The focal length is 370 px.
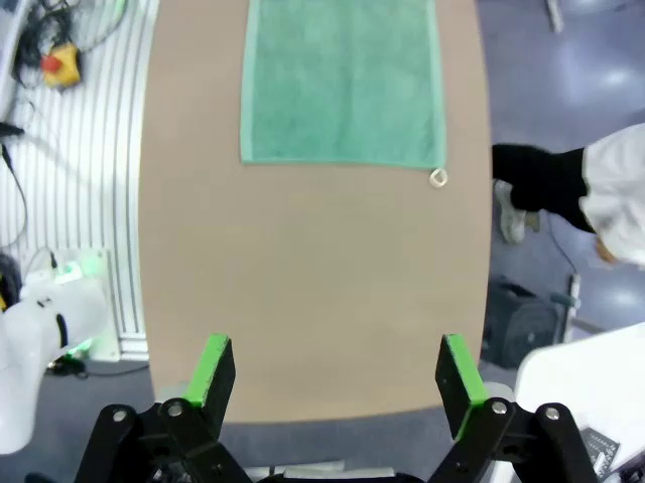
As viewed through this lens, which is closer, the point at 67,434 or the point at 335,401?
the point at 335,401

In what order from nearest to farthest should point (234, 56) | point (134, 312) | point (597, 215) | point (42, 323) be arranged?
point (42, 323), point (234, 56), point (134, 312), point (597, 215)

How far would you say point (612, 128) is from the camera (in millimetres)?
1673

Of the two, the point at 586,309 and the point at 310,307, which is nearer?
the point at 310,307

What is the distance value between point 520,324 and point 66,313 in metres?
1.34

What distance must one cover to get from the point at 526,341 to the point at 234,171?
1194mm

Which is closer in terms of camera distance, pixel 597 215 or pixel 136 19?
pixel 136 19

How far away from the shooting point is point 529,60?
1.55 m

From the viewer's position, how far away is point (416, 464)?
1.70 m

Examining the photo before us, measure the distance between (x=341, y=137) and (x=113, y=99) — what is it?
0.48 m

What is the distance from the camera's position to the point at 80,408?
1.36 metres

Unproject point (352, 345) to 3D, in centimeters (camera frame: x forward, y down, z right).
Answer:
(59.6, 16.2, 4.7)

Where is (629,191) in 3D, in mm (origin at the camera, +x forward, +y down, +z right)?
(628, -133, 710)

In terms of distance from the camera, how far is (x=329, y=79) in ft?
1.79

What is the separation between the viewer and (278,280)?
566 mm

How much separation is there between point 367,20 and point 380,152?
9.58 inches

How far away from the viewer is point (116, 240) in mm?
647

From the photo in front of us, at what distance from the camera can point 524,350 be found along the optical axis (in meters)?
1.19

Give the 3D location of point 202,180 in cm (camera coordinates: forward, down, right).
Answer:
(53.3, -10.5, -18.7)

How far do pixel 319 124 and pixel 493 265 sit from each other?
1357mm

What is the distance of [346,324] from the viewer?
0.59 m

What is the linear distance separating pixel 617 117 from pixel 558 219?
93.9 cm

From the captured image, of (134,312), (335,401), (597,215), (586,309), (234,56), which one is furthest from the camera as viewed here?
(586,309)
